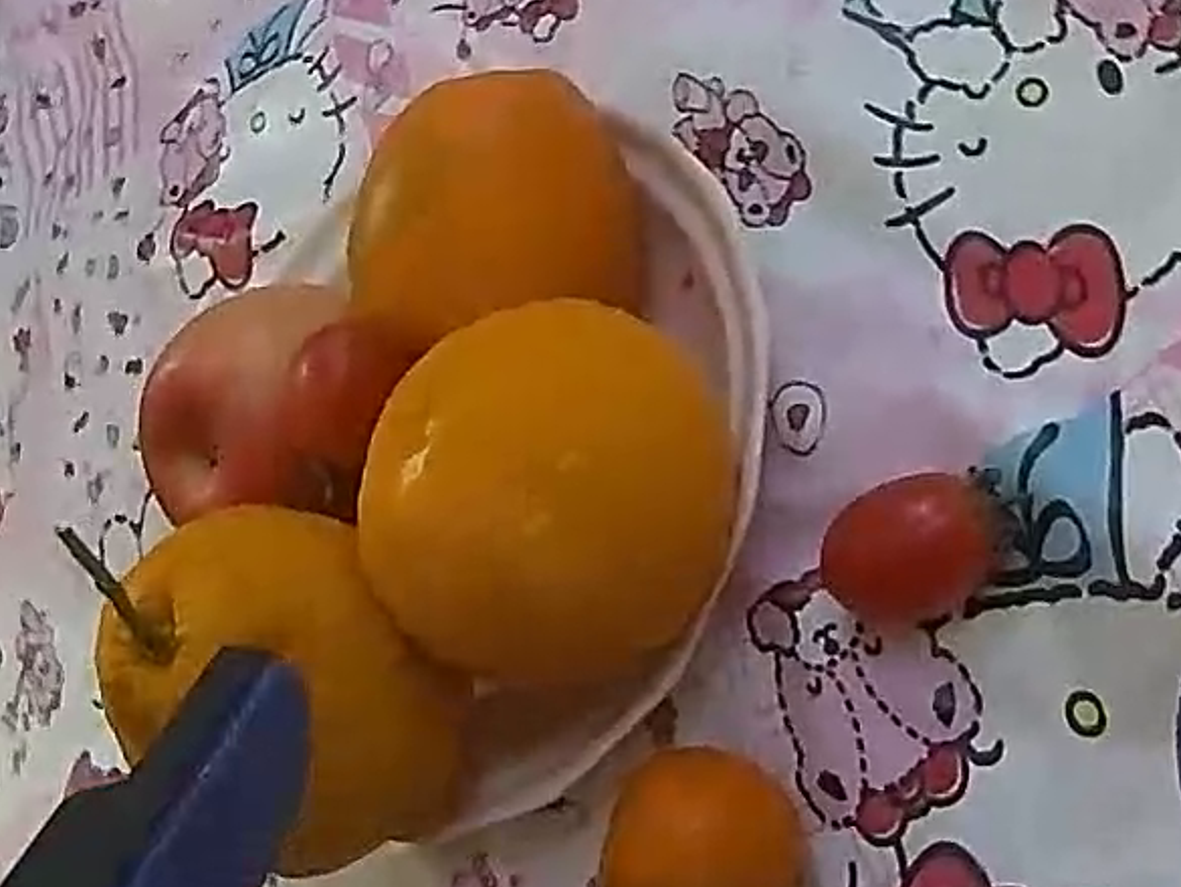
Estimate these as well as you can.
After rotating the photo 90 degrees clockwise, is the red apple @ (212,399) lower or higher than the cherry tomato @ (909,546)?
Higher
To grab the red apple from the side while staying clear of the cherry tomato @ (909,546), approach from its left or right side, camera's view?
Left
